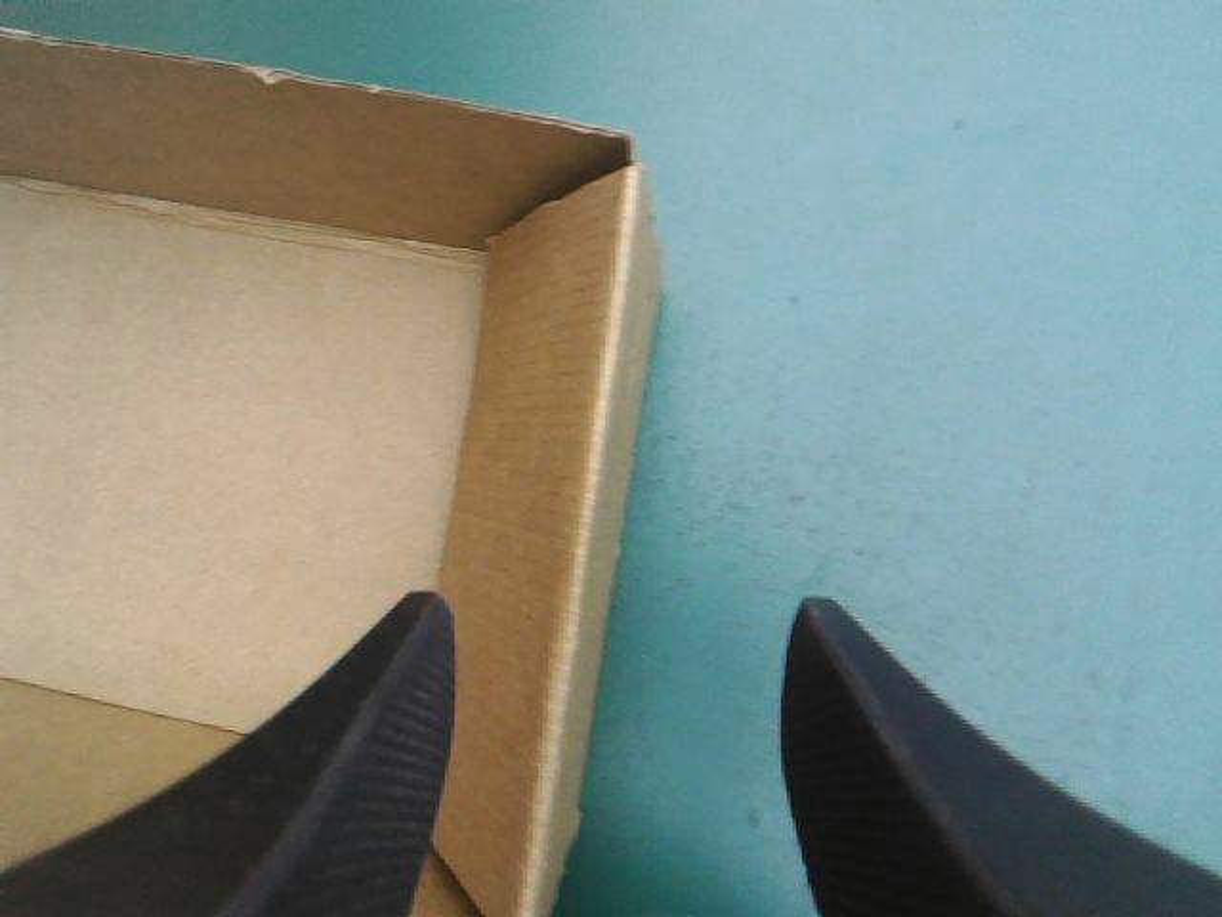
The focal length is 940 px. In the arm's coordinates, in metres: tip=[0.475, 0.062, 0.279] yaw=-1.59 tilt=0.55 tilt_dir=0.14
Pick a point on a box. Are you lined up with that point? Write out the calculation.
Box: pixel (329, 325)
Going straight down, the gripper lands at: (666, 618)
Offset right in the image ≈ -0.122 m
Offset up in the image ≈ 0.101 m
Image right, in the arm's axes = (cos(yaw), sin(yaw)) = (cos(-1.59), sin(-1.59)) = (-0.019, -1.000)
Image up, in the arm's axes = (-sin(yaw), cos(yaw)) = (1.000, -0.019)
Move = offset right × image right + offset up × image up = -0.122 × (-0.019, -1.000) + 0.101 × (1.000, -0.019) = (0.103, 0.120) m
Target = tip + move = (0.475, 0.062) + (0.103, 0.120) = (0.578, 0.182) m
Length of the move = √(0.103² + 0.120²) = 0.158 m
Lined up (within 0.02 m)? 0.158 ≥ 0.02, so no
